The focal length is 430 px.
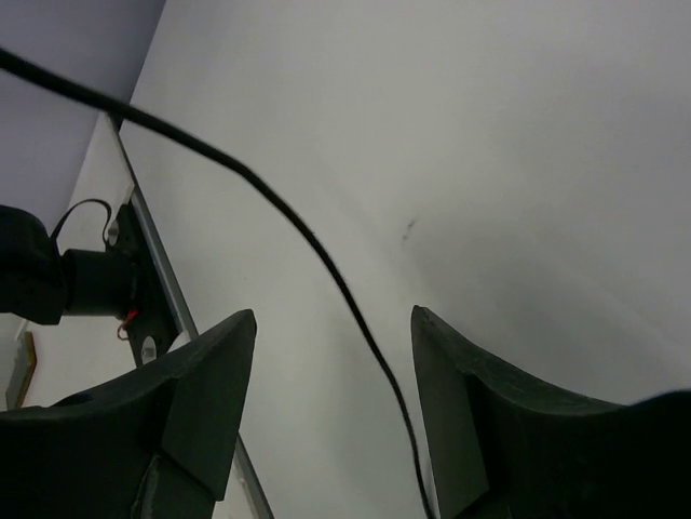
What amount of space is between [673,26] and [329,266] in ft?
0.569

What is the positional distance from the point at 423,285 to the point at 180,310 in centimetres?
24.0

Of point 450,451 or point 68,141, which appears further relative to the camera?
point 68,141

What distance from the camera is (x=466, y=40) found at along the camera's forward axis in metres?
0.193

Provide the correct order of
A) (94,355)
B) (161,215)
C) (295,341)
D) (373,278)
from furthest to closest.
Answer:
1. (94,355)
2. (161,215)
3. (295,341)
4. (373,278)

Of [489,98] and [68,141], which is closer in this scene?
[489,98]

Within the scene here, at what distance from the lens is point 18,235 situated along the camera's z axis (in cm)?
32.8

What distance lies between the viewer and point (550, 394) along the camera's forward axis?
7.5cm

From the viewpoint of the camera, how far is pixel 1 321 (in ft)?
2.324

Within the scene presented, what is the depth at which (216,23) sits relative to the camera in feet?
1.217

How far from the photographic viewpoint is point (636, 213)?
141 mm

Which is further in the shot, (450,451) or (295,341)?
(295,341)

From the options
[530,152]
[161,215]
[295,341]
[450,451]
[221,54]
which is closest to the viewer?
[450,451]

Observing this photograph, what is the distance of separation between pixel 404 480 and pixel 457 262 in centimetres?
10.2

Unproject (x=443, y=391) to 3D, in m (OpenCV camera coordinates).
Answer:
(0.022, 0.030, 0.100)

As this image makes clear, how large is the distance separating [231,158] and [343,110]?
11.9cm

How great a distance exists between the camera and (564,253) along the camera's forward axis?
156mm

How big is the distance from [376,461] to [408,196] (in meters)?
0.130

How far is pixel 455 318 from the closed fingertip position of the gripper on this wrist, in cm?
6.3

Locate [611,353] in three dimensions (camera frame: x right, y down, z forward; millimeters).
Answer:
(89, 30, 142)

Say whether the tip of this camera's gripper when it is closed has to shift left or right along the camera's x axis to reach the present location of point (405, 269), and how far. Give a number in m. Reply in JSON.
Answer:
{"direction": "right", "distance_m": 0.033}

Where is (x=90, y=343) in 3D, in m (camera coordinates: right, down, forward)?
(-0.313, 0.098, 0.515)

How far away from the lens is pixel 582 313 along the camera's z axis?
5.90 inches

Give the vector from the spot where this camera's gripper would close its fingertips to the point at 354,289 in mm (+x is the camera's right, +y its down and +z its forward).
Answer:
(9, -5, 78)

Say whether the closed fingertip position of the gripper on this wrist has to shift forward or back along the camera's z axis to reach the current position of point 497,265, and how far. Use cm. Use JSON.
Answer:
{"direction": "forward", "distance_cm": 2.4}

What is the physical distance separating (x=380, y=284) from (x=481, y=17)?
13.1cm

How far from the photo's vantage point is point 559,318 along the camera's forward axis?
0.508ft
